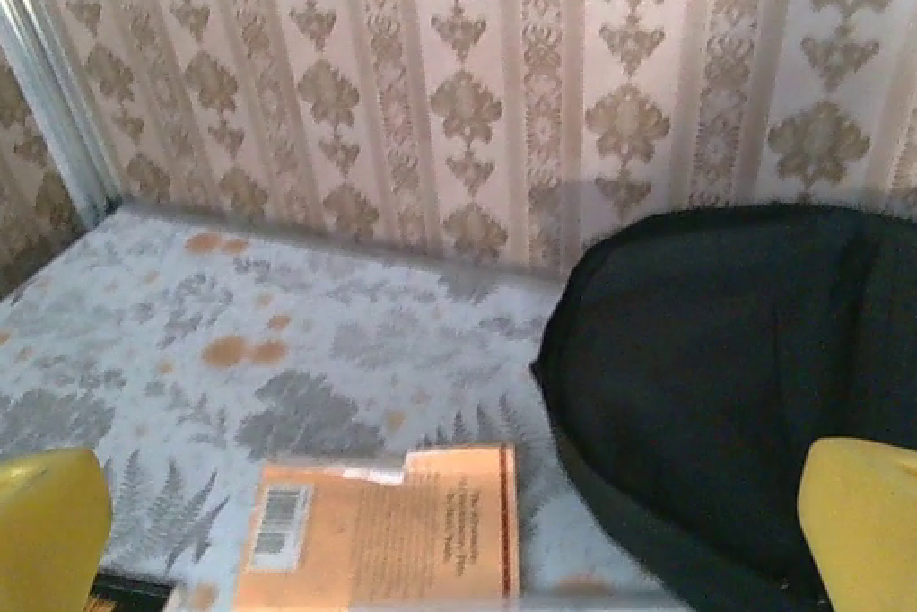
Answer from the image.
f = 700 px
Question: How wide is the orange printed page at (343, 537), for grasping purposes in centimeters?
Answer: 8.4

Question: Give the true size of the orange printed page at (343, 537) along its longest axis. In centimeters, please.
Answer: 17.1

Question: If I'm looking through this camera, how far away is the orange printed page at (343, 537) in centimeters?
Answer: 44.5

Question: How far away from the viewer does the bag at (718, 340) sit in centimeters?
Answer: 45.0

